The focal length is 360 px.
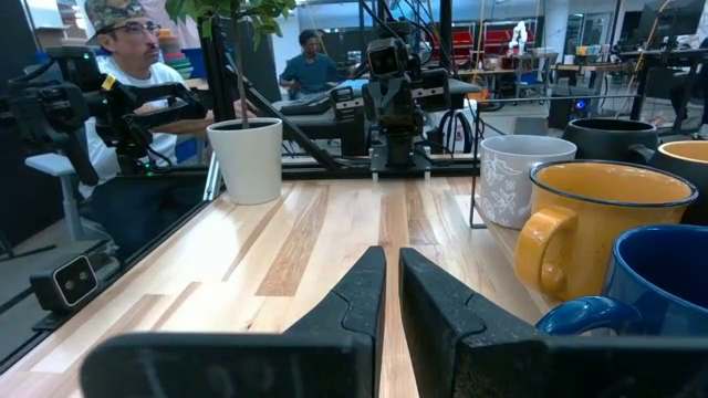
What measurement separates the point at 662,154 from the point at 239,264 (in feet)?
1.557

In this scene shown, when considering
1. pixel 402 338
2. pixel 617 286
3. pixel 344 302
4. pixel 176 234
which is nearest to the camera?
pixel 344 302

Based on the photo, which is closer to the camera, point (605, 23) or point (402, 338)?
point (402, 338)

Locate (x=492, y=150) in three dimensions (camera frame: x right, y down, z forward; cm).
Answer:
(15.4, -5.8, 41.1)

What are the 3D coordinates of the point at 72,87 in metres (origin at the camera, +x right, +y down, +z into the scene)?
(-0.552, -0.218, 0.680)

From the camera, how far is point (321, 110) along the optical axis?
138.9 cm

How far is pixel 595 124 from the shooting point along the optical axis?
0.457m

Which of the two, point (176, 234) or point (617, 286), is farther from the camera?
point (176, 234)

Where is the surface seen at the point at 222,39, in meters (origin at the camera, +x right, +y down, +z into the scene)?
(-0.281, -0.334, 0.732)

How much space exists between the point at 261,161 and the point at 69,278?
1.129 ft

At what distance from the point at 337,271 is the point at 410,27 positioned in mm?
435

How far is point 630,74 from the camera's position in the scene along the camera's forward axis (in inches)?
176.80

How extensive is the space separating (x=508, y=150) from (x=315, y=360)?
478 millimetres

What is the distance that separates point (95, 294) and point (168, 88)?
23.69 inches

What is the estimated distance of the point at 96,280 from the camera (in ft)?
1.403

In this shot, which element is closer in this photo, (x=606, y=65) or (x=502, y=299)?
(x=502, y=299)

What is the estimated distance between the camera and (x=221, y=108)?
79.1cm

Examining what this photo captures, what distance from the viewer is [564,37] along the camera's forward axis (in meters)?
4.794

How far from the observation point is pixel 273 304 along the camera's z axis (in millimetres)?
388

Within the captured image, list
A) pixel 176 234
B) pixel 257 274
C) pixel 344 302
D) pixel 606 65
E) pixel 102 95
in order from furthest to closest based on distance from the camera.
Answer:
pixel 606 65 → pixel 102 95 → pixel 176 234 → pixel 257 274 → pixel 344 302

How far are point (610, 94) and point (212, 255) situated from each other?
5.640 metres

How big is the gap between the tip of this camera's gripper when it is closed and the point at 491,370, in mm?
60

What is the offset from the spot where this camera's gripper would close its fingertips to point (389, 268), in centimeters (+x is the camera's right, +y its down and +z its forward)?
(2.8, 6.7, 34.8)

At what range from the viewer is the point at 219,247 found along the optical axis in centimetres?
53.3

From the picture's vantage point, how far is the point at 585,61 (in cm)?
475.3

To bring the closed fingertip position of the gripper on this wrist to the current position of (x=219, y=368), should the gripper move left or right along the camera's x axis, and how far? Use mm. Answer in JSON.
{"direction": "left", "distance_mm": 24}

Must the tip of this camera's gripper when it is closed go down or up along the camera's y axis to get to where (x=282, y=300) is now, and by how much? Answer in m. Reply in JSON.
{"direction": "down", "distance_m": 0.091}
